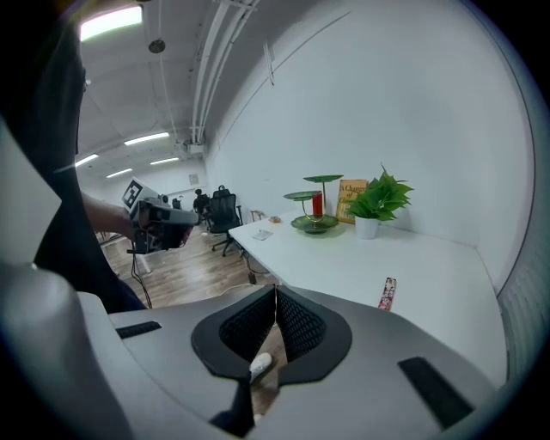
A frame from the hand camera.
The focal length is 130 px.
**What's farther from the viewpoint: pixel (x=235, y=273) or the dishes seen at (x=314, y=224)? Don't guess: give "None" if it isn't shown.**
I'd go with pixel (x=235, y=273).

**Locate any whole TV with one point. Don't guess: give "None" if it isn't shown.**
None

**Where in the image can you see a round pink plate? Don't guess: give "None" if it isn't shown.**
None

